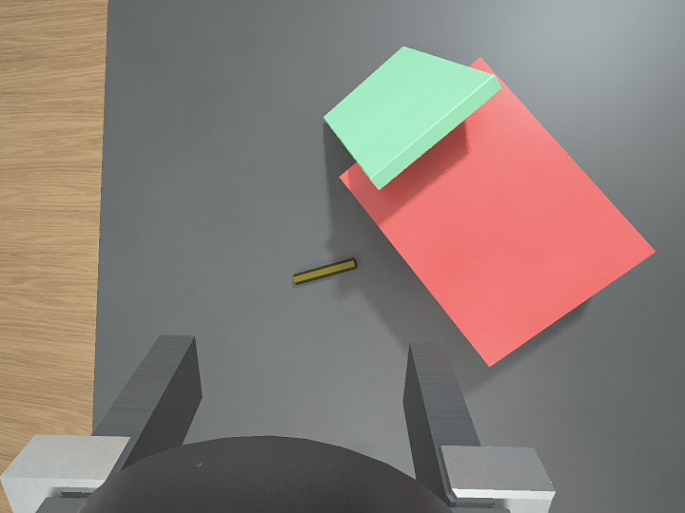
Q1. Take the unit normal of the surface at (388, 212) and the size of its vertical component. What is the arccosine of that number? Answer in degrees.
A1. 0

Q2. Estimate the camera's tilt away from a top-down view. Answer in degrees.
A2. 13

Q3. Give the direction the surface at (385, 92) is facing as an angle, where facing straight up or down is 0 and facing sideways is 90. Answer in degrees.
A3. 49

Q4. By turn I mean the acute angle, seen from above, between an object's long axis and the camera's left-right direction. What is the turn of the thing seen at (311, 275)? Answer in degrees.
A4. 15

